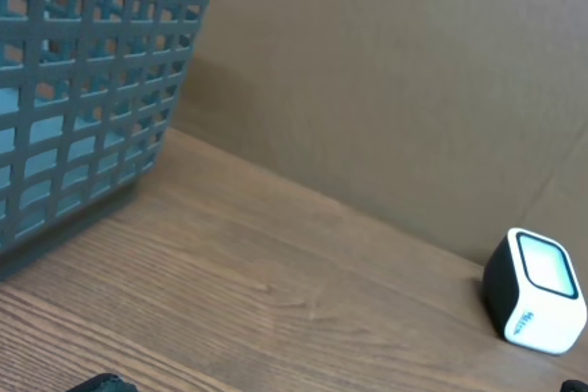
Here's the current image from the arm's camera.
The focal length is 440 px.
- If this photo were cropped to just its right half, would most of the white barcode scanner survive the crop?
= yes
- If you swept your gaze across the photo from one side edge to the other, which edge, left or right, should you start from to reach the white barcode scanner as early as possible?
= right
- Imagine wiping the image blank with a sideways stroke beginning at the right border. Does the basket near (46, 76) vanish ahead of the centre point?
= no
